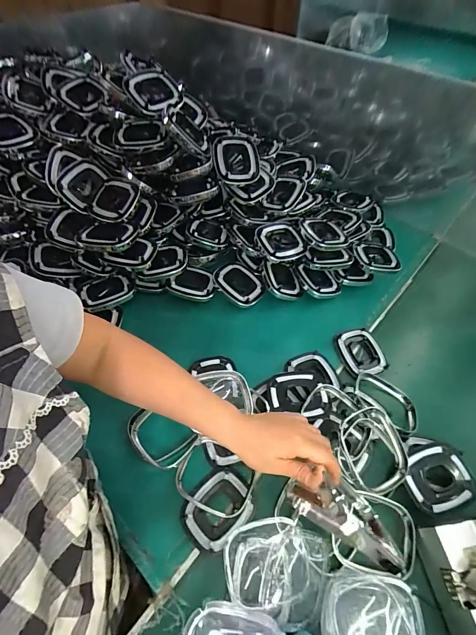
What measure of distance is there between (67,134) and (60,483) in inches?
29.98

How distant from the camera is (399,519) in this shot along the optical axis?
1.525ft

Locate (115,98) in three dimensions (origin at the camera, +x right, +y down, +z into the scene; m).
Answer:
(-0.280, -0.501, 0.711)

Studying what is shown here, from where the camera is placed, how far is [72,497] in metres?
0.276

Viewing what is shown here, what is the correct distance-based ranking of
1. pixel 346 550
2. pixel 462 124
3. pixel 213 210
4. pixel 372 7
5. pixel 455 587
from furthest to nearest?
1. pixel 372 7
2. pixel 462 124
3. pixel 213 210
4. pixel 346 550
5. pixel 455 587

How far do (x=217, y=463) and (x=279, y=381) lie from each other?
0.180 meters

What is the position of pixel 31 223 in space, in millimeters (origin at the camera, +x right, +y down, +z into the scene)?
(-524, -239, 787)

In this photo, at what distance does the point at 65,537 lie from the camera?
0.272 meters

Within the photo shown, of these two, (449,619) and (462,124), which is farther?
(462,124)

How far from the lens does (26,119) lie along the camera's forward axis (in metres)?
0.740

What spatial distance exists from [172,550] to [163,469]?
0.111 metres

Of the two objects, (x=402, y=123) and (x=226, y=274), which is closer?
(x=226, y=274)

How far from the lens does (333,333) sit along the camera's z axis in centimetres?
67.1

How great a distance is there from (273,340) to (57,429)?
0.477m

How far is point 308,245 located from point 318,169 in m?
0.311

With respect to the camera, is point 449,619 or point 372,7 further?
point 372,7

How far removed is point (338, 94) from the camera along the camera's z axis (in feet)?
2.831

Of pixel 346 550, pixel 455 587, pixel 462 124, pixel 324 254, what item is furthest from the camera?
pixel 462 124

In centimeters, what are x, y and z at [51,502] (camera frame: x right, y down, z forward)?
(-15.8, 15.6, 26.2)

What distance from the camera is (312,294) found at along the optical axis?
702 mm

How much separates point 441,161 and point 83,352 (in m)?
1.102

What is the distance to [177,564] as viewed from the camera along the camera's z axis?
44.4 centimetres

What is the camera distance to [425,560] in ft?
1.423
